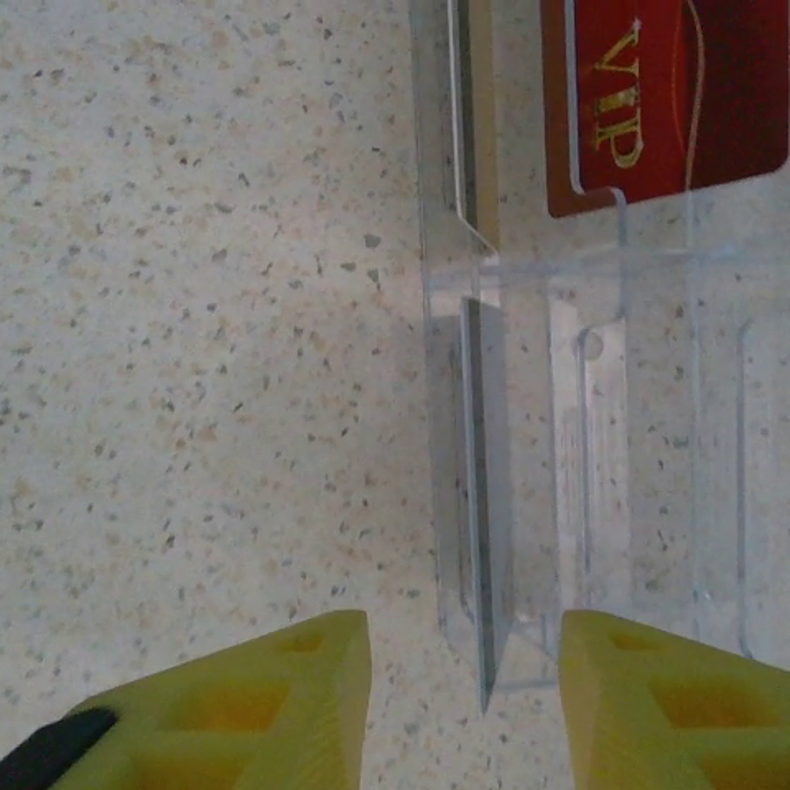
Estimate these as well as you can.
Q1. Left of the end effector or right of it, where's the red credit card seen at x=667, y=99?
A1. I'd say right.

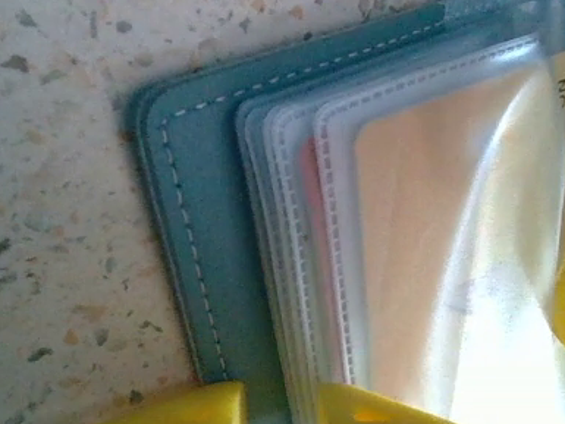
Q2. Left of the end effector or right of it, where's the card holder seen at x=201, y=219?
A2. I'd say left.

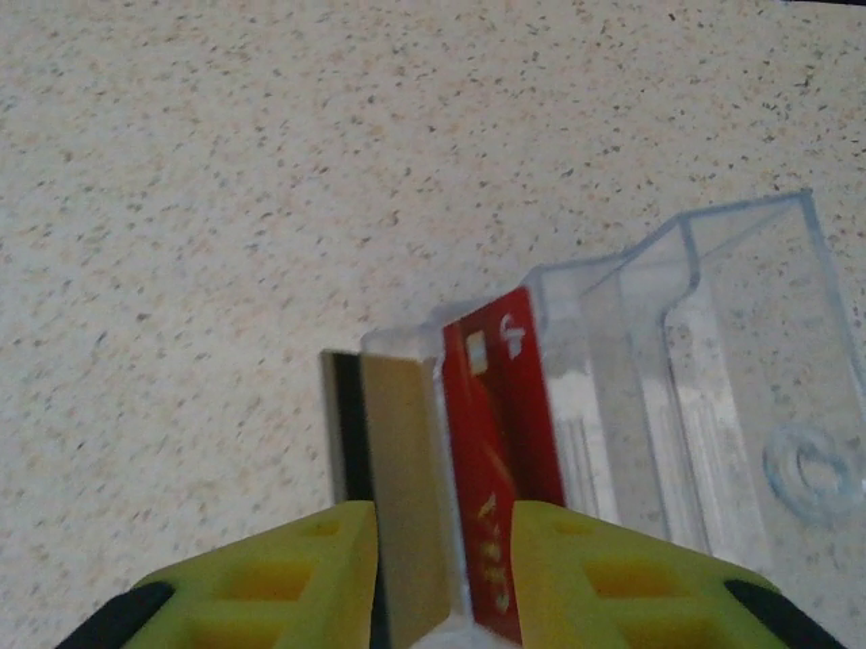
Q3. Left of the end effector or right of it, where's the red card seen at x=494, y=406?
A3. I'd say right.

